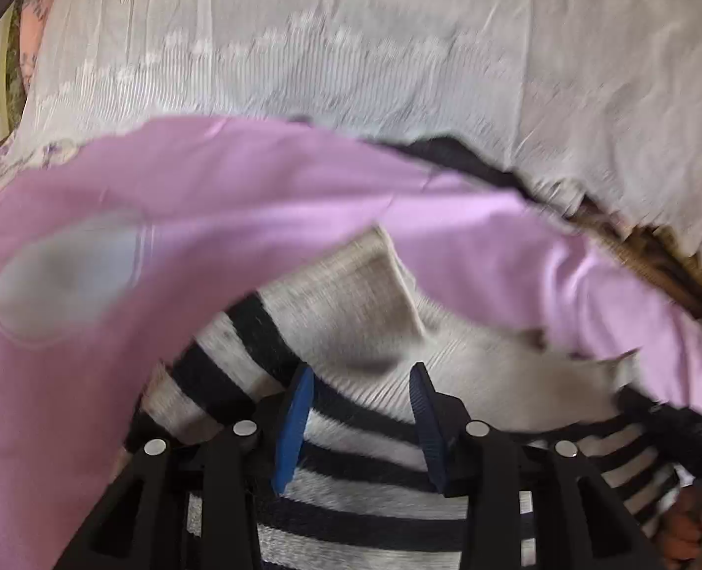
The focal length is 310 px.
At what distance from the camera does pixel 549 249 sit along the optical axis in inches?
11.26

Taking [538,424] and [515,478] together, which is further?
[538,424]

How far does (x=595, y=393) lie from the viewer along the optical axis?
166mm

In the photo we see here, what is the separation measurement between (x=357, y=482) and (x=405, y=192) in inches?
9.15

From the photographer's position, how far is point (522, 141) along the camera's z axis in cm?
37.1

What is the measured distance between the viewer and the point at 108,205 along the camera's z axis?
20.0 centimetres

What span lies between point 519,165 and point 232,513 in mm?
505

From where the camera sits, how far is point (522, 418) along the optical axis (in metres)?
0.15

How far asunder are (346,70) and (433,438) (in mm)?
443

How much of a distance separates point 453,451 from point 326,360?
6.9cm

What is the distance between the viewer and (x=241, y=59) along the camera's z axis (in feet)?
1.12

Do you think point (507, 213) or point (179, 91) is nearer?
point (507, 213)

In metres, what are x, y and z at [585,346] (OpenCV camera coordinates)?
(0.222, 0.056, 0.222)

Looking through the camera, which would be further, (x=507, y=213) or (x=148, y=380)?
(x=507, y=213)

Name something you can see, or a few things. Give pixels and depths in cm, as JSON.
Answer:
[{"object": "white embossed bedspread", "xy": [363, 46], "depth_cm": 32.6}, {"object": "lilac blanket", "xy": [215, 195], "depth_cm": 23.9}]

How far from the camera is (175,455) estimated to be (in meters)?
0.07

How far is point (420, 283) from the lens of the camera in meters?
0.23

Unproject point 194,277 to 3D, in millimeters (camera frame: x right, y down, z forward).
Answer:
(-96, -5, 171)
